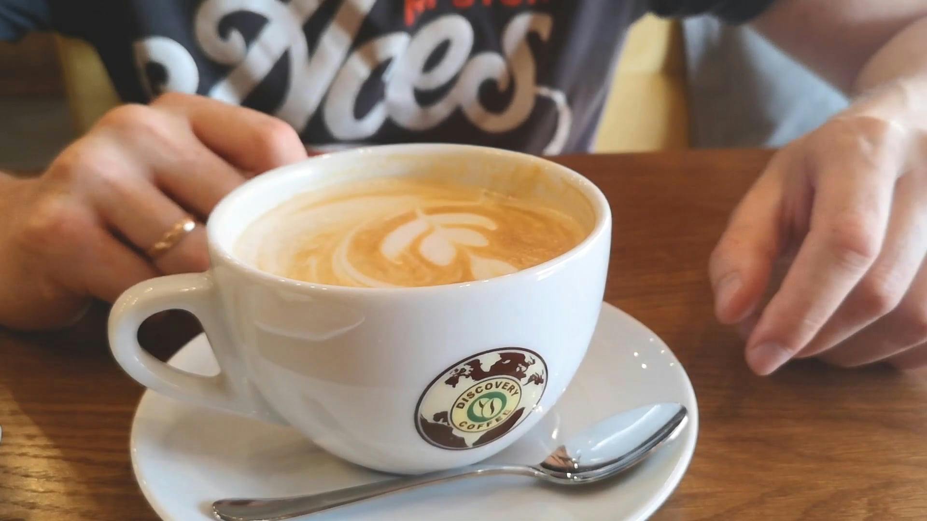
### Based on this photo, what's the distance between the white coffee cup at (x=380, y=337) and the white saucer at (x=294, y=466) in inches? Number only.
2.4

### Need depth of the white coffee cup at (x=380, y=337) from the camera. Report lengths in inches. Number only.
8.8

### What would a ruler say the white saucer at (x=294, y=466) is, lengthwise in inches? Number only.
6.3

### Sanity check: how long is the white coffee cup at (x=380, y=337) really in inches? Number only.
5.1

